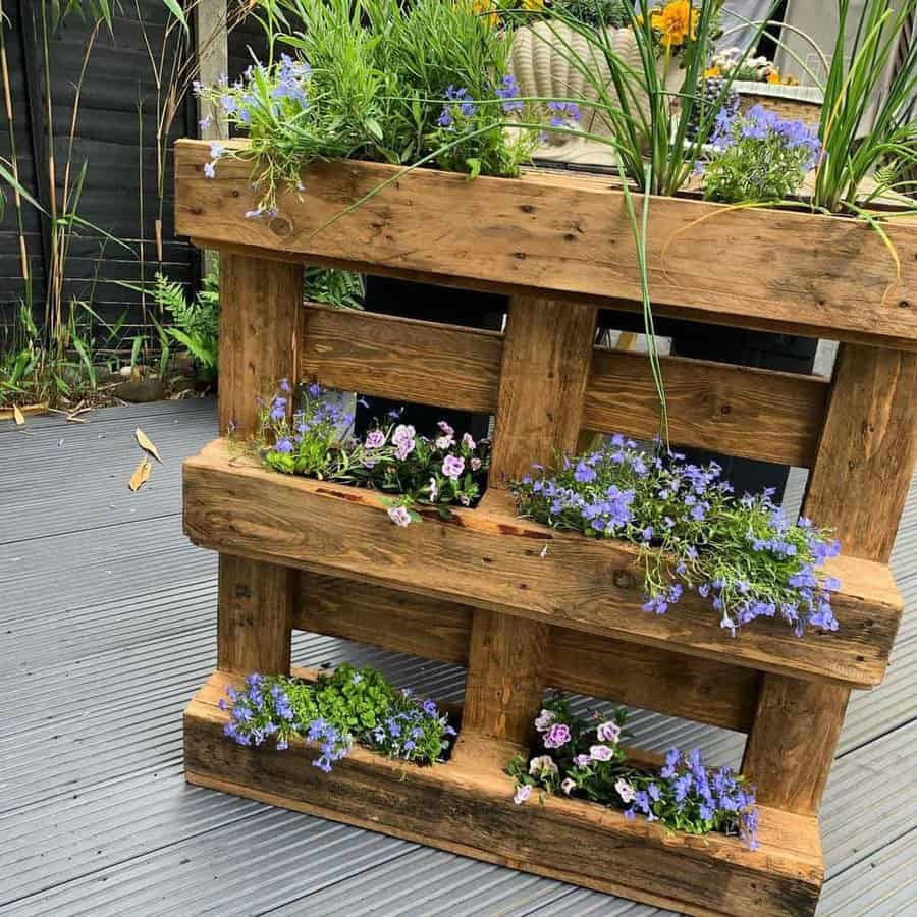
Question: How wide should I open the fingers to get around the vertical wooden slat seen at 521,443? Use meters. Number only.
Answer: 0.10

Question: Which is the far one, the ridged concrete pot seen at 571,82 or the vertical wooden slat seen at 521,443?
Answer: ridged concrete pot

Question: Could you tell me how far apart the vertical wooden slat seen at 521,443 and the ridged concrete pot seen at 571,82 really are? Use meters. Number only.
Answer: 0.55

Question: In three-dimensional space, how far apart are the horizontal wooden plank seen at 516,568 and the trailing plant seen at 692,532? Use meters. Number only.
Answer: 0.20

